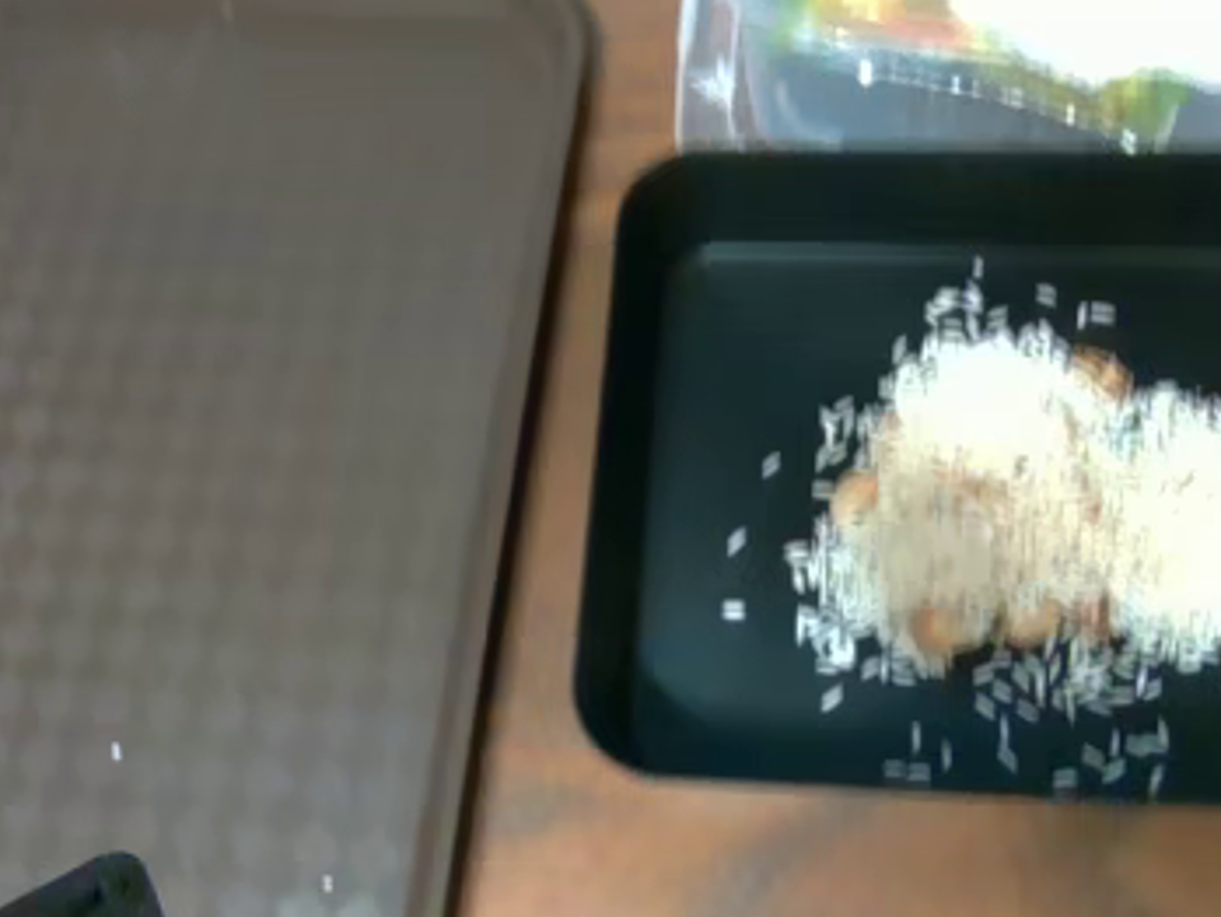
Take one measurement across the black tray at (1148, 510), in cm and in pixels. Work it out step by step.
Real span: about 18.5 cm
Edge pixels: (1136, 796), (1165, 159)
Span in pixels = sqrt((1165 - 1136)^2 + (796 - 159)^2) = 638 px
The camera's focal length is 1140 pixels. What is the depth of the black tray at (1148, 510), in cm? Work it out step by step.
Depth = focal length * real span / span in pixels = 1140 * 18.5 / 638 = 33.1 cm
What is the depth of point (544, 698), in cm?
33.0
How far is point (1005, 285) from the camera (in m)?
0.357
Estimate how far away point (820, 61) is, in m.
0.375
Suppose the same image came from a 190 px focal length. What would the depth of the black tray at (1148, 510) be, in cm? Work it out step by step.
Depth = focal length * real span / span in pixels = 190 * 18.5 / 638 = 5.5 cm
